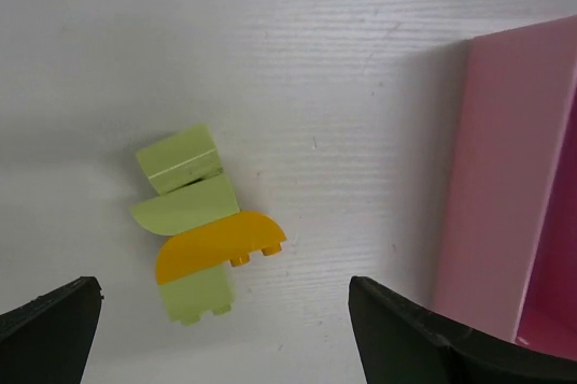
tool tip to the orange lego at (230, 238) along axis: 41 millimetres
distance camera to the pink bin at (508, 260): 188 millimetres
end effector lateral offset to the pink bin at (508, 260): 128 millimetres to the right
